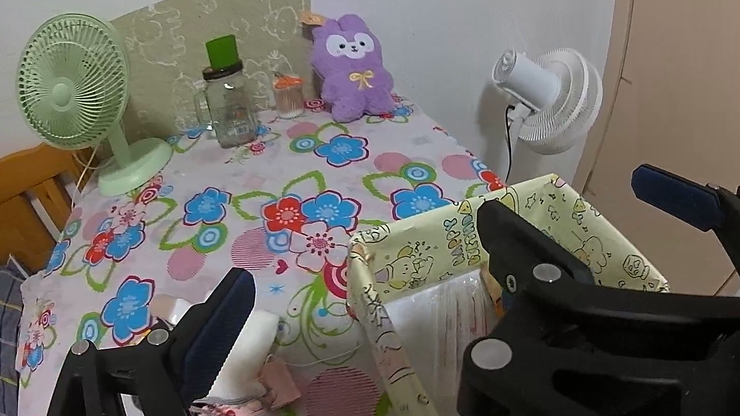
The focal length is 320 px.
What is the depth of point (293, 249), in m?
0.327
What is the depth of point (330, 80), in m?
0.544
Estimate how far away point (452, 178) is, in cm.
41.7
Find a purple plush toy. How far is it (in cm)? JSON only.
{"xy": [346, 57], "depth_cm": 53.4}
